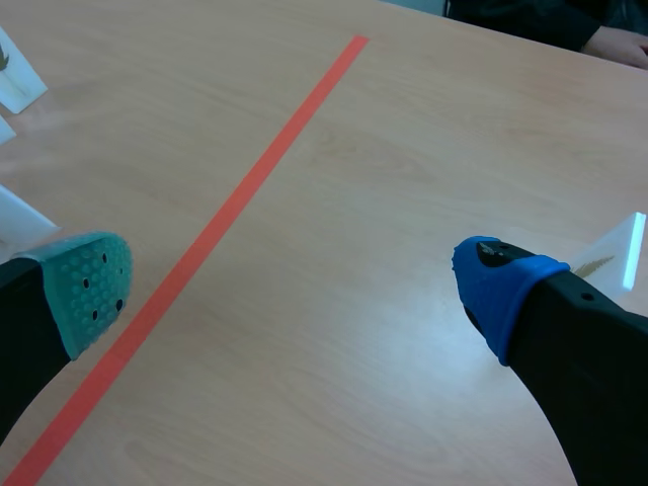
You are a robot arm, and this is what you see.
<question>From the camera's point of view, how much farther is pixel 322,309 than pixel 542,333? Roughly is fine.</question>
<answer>The front-to-back separation from pixel 542,333 back to pixel 322,309 is 257 millimetres.</answer>
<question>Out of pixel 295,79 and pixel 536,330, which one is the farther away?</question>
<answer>Checking pixel 295,79 against pixel 536,330, the farther from the camera turns out to be pixel 295,79.</answer>
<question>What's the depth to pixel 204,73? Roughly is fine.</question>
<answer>The camera depth at pixel 204,73 is 491 millimetres.</answer>
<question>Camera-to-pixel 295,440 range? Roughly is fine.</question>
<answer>Relative to the camera, pixel 295,440 sits at a depth of 287 millimetres.</answer>
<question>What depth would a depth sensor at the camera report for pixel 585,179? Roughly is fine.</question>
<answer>By my estimate, pixel 585,179 is 419 millimetres from the camera.</answer>
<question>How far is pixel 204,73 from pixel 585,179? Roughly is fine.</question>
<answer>Measured in 3D, the distance from pixel 204,73 to pixel 585,179 is 460 millimetres.</answer>
